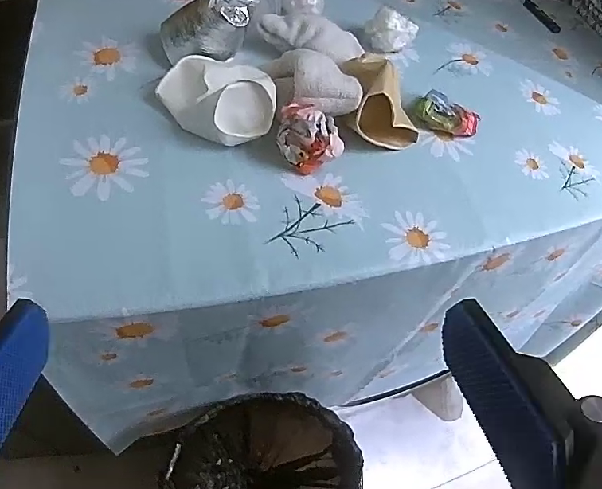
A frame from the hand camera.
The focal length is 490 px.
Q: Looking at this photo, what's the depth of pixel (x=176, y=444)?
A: 54.3 cm
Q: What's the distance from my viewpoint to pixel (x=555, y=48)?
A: 61.8 cm
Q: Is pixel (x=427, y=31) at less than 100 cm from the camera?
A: yes
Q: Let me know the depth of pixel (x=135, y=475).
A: 95.4 cm
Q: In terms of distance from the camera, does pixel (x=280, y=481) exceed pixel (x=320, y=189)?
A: yes
